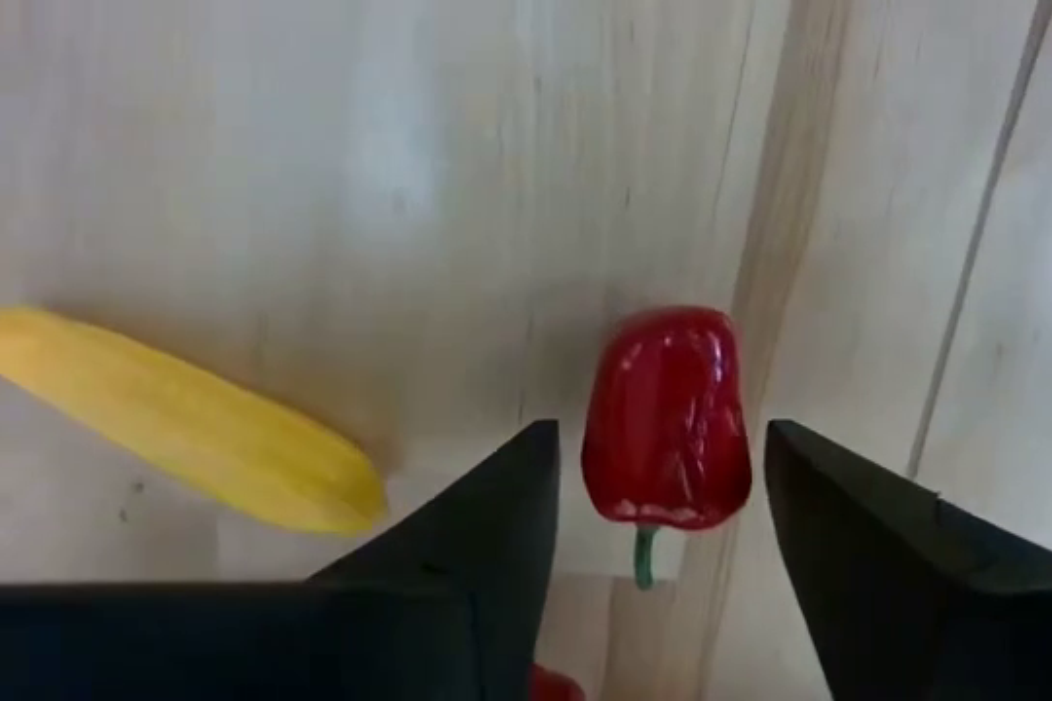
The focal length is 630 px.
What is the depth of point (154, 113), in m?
0.094
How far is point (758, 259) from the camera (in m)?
0.113
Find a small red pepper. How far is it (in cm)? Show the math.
Location: (667, 460)
Endpoints: (583, 457), (745, 437)
Apparent size = sqrt((745 - 583)^2 + (457 - 437)^2) = 163 px
Real size ≈ 2.5 cm
Distance = focal length * real size / apparent size = 630 * 2.5 / 163 = 9.7 cm
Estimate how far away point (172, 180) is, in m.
0.097
